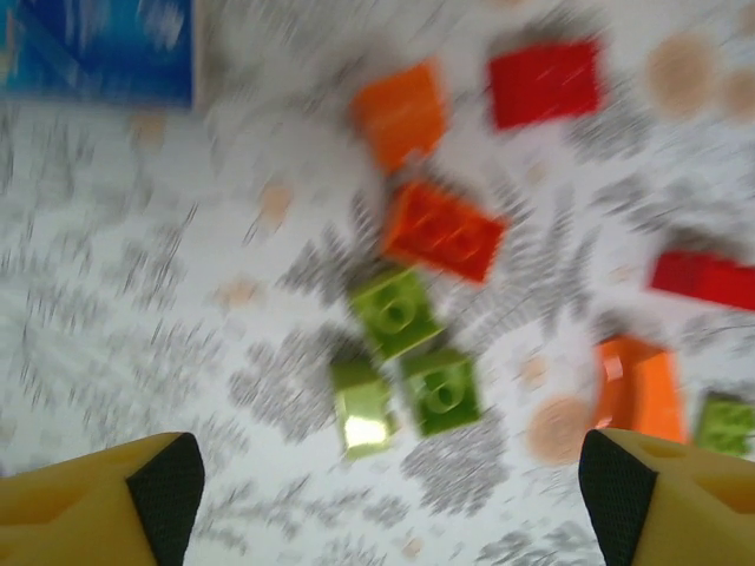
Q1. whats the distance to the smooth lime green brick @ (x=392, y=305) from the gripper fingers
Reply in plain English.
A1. The straight-line distance between the gripper tips and the smooth lime green brick @ (x=392, y=305) is 10.7cm.

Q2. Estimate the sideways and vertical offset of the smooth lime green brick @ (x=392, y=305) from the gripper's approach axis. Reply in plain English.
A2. The in-plane displacement from the gripper axis to the smooth lime green brick @ (x=392, y=305) amounts to 0.2cm to the right and 2.3cm down.

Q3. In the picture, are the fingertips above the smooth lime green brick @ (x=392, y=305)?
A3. No.

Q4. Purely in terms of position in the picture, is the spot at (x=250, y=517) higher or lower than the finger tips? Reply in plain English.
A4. In the picture, the spot at (x=250, y=517) appears lower than the finger tips.

